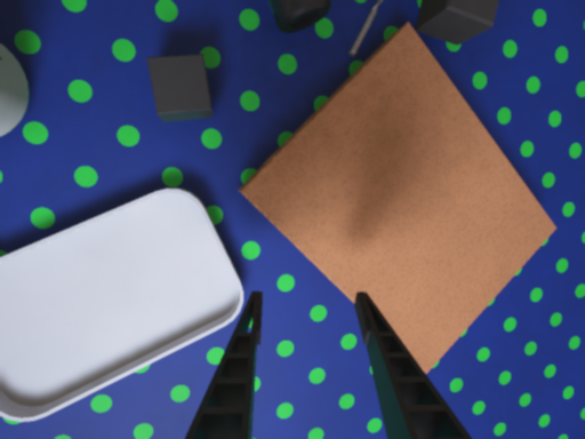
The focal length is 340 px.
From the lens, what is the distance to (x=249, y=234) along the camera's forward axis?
0.21 metres

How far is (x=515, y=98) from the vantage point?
240 millimetres

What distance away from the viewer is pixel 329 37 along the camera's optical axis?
20.5cm

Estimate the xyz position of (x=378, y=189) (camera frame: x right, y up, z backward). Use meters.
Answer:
(0.051, 0.018, -0.202)

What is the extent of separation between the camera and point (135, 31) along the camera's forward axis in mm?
181

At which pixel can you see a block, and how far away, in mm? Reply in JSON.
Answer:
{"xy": [456, 18], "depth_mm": 194}

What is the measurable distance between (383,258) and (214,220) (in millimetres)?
105

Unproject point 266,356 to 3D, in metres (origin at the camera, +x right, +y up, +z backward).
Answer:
(-0.017, -0.089, -0.222)

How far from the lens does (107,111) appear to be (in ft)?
0.60

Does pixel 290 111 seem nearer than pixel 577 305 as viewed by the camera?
Yes

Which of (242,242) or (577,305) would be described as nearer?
(242,242)

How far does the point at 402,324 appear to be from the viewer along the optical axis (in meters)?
0.22

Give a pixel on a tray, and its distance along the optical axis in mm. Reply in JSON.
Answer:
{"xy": [110, 301], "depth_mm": 193}

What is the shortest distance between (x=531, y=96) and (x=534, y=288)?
144 millimetres

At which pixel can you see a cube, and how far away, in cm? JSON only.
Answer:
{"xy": [179, 87], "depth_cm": 16.6}

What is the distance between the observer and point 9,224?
18.0 centimetres

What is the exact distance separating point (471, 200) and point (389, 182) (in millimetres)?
59

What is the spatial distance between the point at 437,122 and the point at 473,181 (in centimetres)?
4.5

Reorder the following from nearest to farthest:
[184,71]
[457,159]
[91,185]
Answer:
[184,71] < [91,185] < [457,159]

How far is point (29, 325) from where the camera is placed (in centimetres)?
18.5

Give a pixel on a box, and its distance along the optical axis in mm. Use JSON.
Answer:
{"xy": [403, 198], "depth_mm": 206}
